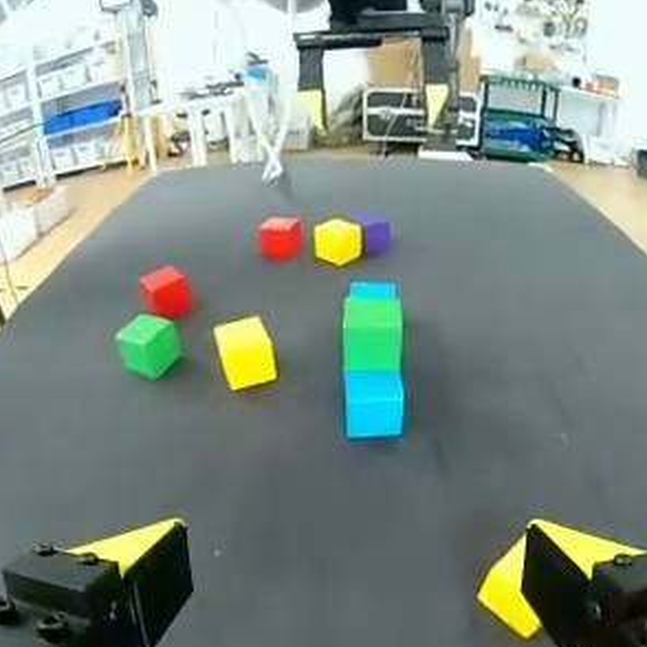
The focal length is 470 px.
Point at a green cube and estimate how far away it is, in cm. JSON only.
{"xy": [150, 346], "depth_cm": 27.5}
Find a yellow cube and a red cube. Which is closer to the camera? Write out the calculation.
Yellow cube: pixel (243, 342), depth ≈ 27.0 cm
Red cube: pixel (166, 287), depth ≈ 33.0 cm
Comparison: 27.0 < 33.0
Closer to the camera: yellow cube
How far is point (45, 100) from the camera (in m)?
3.192
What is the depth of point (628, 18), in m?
3.340
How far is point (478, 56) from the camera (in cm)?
369.8
